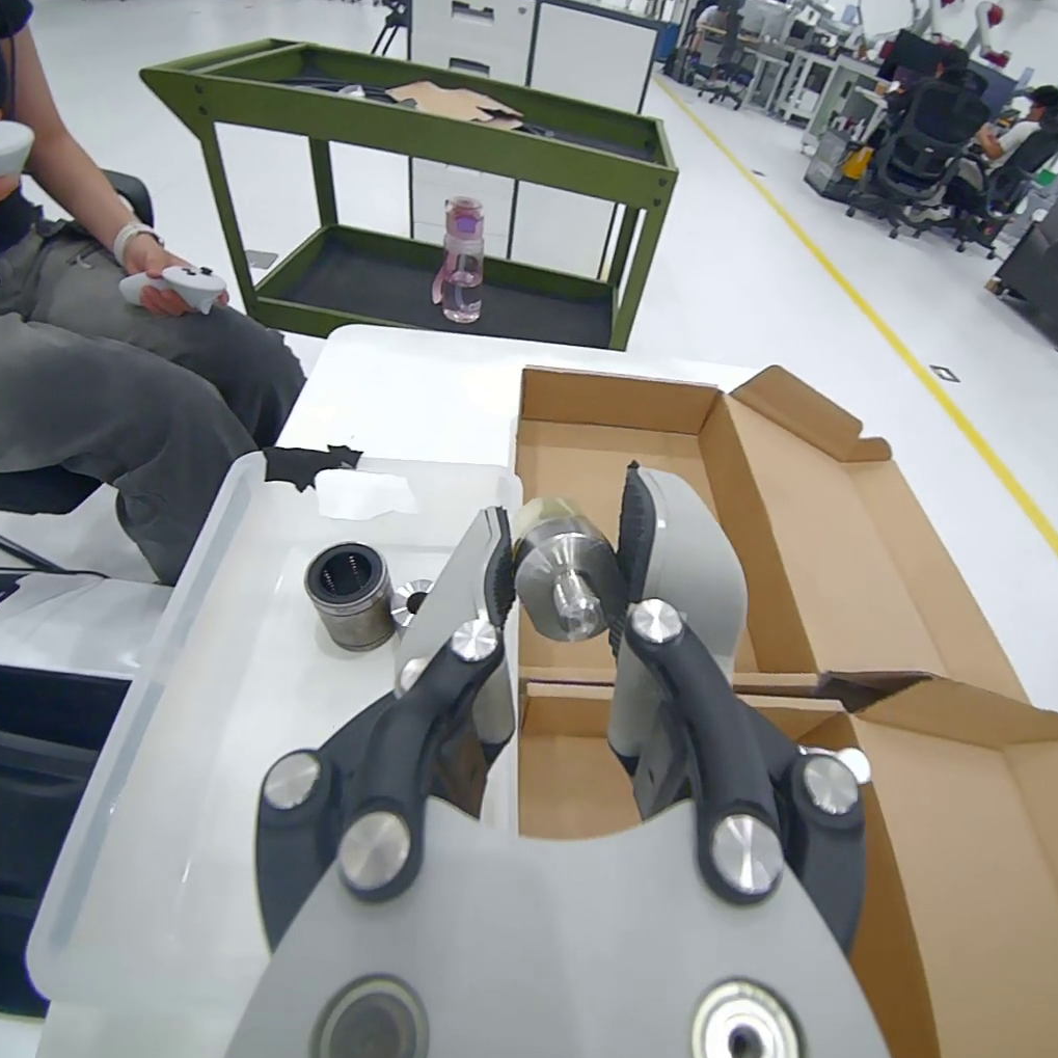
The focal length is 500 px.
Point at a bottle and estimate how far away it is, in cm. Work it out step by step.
Pixel: (459, 280)
Endpoints: (454, 322), (463, 197)
Size in the image = sqrt((463 - 454)**2 + (322 - 197)**2) = 125 px
Physical size ~ 22.1 cm
Distance from the camera = focal length * physical size / size in the image = 500 * 22.1 / 125 = 88.4 cm
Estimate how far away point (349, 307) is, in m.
0.948
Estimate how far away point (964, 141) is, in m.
2.872
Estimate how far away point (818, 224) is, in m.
3.137
